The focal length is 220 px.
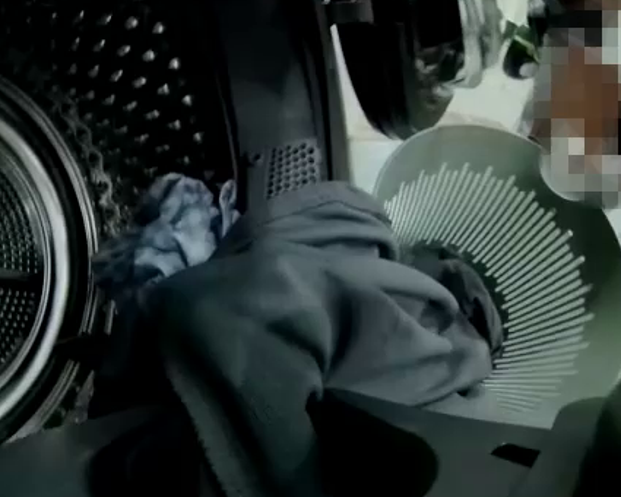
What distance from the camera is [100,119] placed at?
0.213 meters

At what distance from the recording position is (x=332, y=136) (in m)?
0.168

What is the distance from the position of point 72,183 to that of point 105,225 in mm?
98

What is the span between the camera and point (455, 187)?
33.8 centimetres

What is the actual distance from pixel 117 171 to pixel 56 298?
0.780ft

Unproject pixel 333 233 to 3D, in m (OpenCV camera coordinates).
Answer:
(0.016, -0.010, 0.151)

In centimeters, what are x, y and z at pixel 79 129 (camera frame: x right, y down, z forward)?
(-33.8, -20.8, 21.5)

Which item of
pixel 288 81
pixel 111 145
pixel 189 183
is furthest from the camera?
pixel 111 145

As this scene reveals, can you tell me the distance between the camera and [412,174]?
29.4cm

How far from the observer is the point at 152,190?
0.185 metres

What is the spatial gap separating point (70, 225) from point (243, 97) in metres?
0.355

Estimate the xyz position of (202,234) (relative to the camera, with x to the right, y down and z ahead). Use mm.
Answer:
(-96, -15, 184)

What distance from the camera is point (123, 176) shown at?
10.38 inches

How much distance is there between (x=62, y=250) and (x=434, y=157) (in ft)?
1.895

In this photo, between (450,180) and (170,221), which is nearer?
(170,221)

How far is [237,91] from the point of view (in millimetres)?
158

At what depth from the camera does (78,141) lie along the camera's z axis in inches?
8.87

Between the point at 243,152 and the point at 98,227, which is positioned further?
the point at 98,227

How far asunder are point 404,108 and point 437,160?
0.096m

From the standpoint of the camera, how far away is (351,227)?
0.158 m

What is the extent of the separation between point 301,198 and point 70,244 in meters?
0.391

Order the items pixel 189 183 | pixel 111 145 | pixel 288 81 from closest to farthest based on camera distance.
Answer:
pixel 288 81, pixel 189 183, pixel 111 145

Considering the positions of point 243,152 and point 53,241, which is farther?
point 53,241
